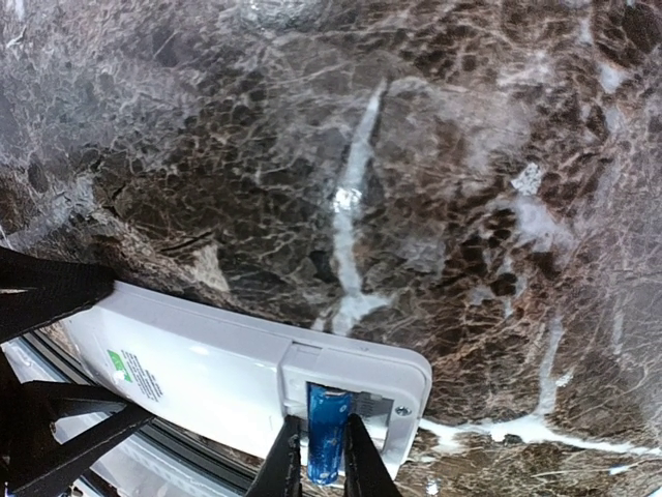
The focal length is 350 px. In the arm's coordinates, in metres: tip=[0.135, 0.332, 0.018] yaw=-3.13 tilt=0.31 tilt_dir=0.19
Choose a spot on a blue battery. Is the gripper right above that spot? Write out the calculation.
Blue battery: pixel (326, 429)
Going straight down, the gripper lands at: (333, 401)
Gap right in the picture ≈ 0.003 m
Gap up in the picture ≈ 0.012 m (measured parallel to the ground, though from here the point appears below the landing spot)
Picture right, in the arm's axes = (cos(yaw), sin(yaw)) = (cos(-3.13), sin(-3.13)) = (-1.000, -0.012)
Picture up, in the arm's axes = (-sin(yaw), cos(yaw)) = (0.012, -1.000)
Move = gap right × picture right + gap up × picture up = 0.003 × (-1.000, -0.012) + 0.012 × (0.012, -1.000) = (-0.003, -0.012) m
Goal = tip + move = (0.135, 0.332) + (-0.003, -0.012) = (0.132, 0.320) m
Length of the move = √((-0.003)² + (-0.012)²) = 0.012 m
Lined up (within 0.02 m)? 0.012 < 0.02, so yes
